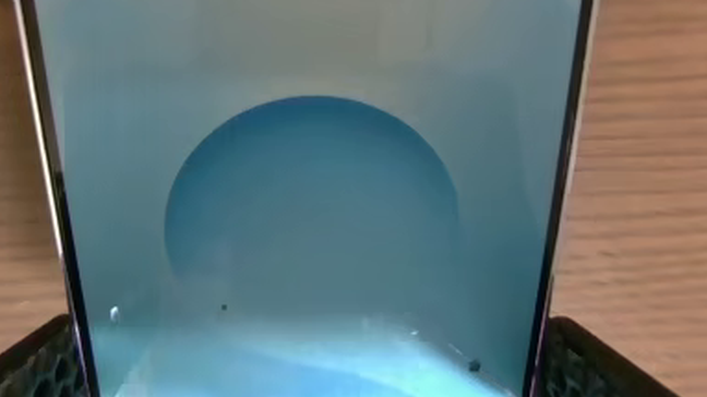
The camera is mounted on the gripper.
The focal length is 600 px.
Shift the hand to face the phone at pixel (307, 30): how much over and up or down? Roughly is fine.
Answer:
0 cm right, 5 cm up.
